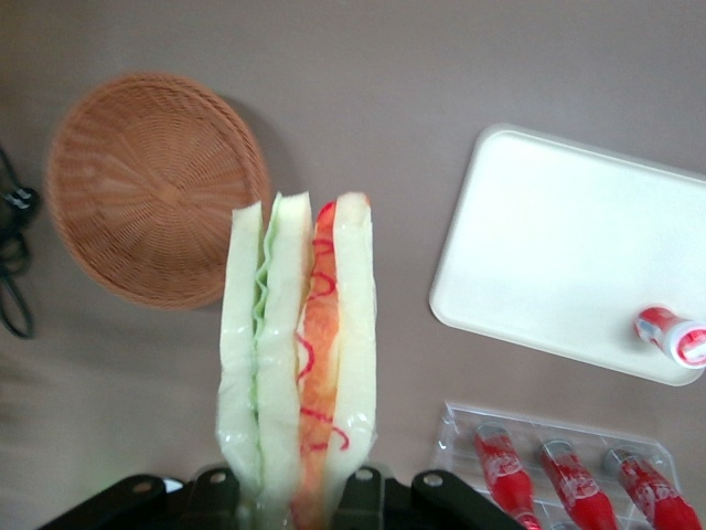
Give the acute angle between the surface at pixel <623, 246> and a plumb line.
Around 90 degrees.

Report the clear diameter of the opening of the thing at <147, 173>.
Around 268 mm.

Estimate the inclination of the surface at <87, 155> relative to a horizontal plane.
Around 51 degrees.

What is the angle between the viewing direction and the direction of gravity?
Around 12 degrees.

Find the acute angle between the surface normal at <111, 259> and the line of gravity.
Around 50 degrees.

